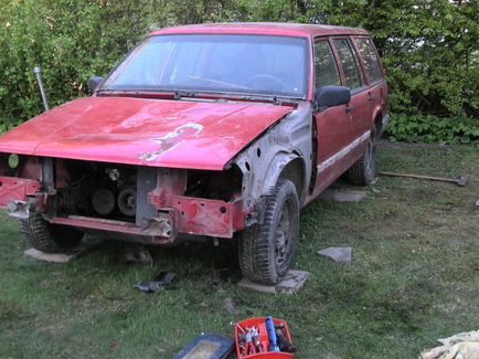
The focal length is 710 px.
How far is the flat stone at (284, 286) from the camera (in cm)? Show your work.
Endpoints: (238, 286), (310, 273)
Physical size ~ 43.0 cm
Size in the image = sqrt((310 - 238)**2 + (286 - 273)**2) = 73 px
Distance from the camera = focal length * physical size / size in the image = 710 * 43.0 / 73 = 418.2 cm
